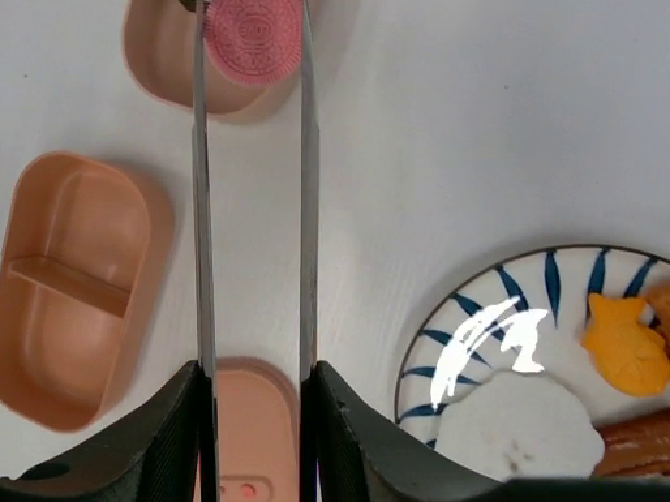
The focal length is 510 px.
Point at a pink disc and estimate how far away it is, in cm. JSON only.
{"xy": [253, 16], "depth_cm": 13.4}
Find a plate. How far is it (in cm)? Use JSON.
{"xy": [535, 292], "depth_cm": 30.1}
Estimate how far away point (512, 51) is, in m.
0.288
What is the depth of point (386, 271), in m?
0.325
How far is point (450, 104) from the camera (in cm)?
30.1
